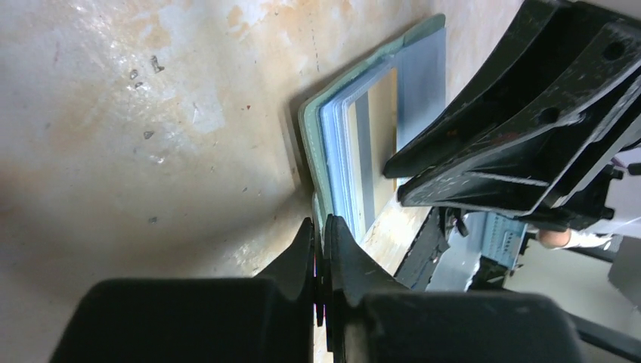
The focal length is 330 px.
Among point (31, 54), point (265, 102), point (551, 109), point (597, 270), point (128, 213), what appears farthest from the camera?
point (597, 270)

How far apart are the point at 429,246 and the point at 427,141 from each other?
9.30 inches

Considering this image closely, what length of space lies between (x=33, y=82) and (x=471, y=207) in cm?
19.4

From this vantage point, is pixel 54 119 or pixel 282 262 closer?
pixel 54 119

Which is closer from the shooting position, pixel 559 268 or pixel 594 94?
pixel 594 94

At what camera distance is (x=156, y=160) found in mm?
94

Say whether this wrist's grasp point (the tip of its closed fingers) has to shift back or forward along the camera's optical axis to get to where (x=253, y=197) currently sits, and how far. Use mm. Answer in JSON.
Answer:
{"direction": "back", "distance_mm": 18}

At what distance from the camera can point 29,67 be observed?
2.64 inches

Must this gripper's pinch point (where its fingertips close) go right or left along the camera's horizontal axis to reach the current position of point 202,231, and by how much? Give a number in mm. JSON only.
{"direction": "left", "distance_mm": 43}

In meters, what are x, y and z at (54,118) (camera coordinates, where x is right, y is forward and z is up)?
(-0.061, 0.072, 0.014)

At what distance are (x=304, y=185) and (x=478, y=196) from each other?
0.342ft

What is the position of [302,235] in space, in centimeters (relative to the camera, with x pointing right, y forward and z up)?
(-0.9, 12.3, -2.0)

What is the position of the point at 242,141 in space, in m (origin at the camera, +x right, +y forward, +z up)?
(-0.030, 0.119, 0.015)

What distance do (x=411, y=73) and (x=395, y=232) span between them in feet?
0.462

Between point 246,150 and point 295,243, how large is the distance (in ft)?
0.127

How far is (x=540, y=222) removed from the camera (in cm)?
37.1

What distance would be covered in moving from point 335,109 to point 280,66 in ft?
0.100

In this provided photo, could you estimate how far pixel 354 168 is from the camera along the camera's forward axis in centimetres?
16.8

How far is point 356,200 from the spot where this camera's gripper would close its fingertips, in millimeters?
35

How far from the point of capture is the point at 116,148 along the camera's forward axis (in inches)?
3.33

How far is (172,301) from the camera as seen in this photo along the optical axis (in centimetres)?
3.3

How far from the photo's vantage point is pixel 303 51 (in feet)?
0.435

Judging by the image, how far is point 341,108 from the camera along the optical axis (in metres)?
0.145

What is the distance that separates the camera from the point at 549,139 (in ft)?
0.555

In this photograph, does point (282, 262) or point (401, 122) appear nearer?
point (282, 262)

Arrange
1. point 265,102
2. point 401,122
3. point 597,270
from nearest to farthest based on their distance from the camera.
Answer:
point 265,102, point 401,122, point 597,270

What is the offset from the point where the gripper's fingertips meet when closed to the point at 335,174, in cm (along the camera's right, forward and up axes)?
(0.5, 0.6, 2.3)
